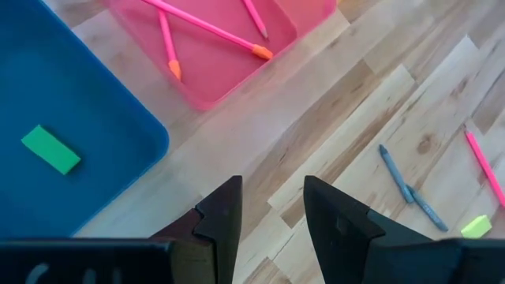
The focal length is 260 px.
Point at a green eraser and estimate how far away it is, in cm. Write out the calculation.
Location: (50, 148)
Edges: (28, 132), (73, 167)
Apparent size = sqrt((73 - 28)^2 + (167 - 132)^2) = 57 px
Real size: about 4.9 cm
Depth = focal length * real size / apparent size = 260 * 4.9 / 57 = 22.4 cm
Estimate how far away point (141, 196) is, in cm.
25.2
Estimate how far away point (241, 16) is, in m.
0.30
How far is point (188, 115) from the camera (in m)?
0.27
